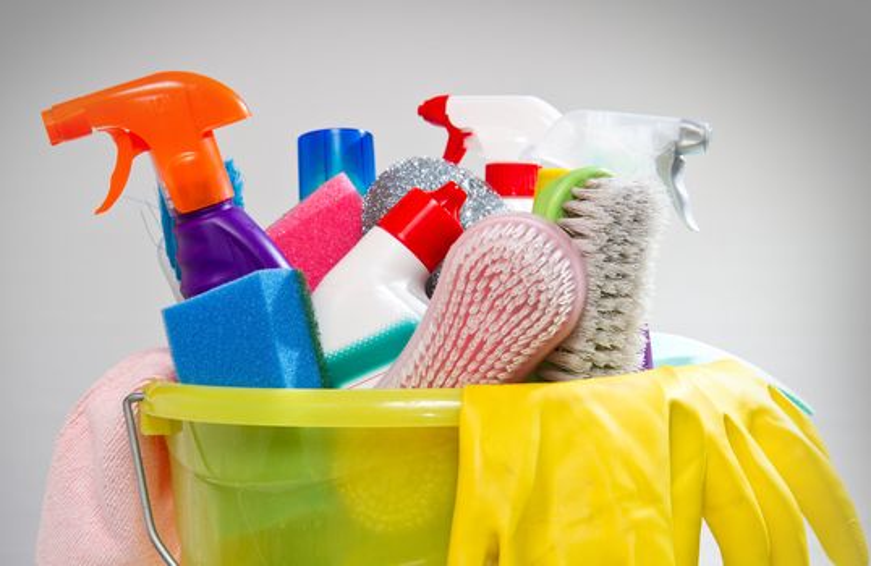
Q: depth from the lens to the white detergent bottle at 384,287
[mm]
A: 640
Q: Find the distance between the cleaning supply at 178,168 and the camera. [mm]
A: 651
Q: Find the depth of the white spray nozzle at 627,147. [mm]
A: 729
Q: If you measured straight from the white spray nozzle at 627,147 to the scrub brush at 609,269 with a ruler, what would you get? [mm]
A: 164
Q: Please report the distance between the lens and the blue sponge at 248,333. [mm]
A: 599
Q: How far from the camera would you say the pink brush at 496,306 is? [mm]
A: 577
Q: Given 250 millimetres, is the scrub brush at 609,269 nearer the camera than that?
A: No
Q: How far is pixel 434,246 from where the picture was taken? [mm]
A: 650
